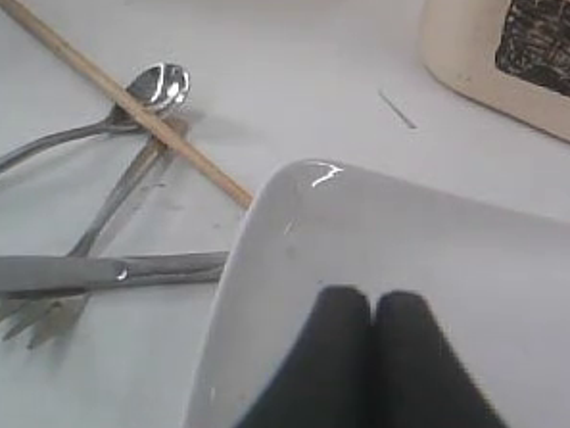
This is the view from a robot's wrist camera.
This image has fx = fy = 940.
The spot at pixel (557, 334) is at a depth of 37.6 cm.
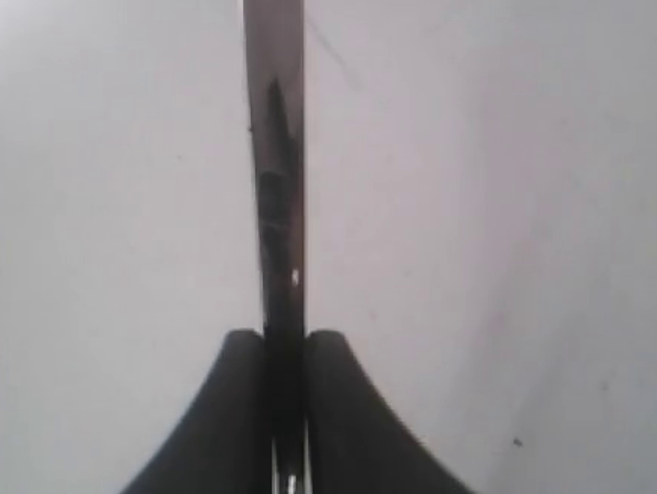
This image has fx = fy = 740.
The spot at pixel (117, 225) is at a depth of 20.1 cm.
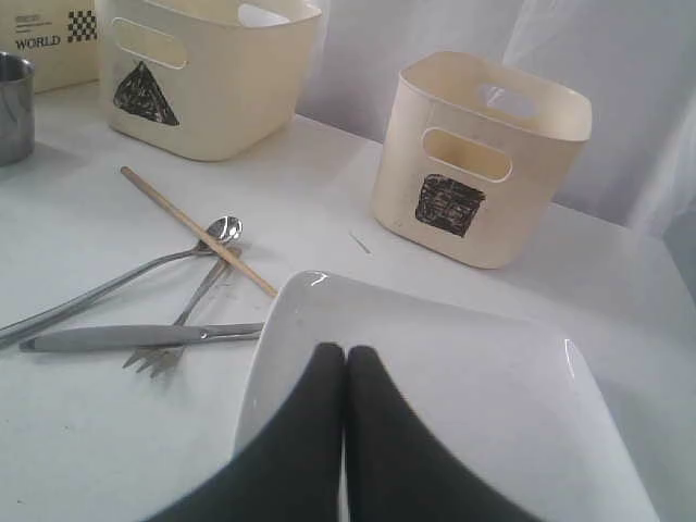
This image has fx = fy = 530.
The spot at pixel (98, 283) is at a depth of 37.8 cm.
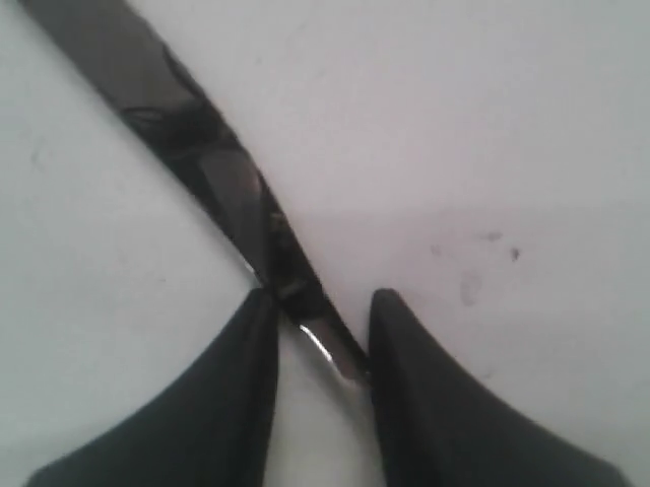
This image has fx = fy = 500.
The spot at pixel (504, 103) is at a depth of 11.3 cm.
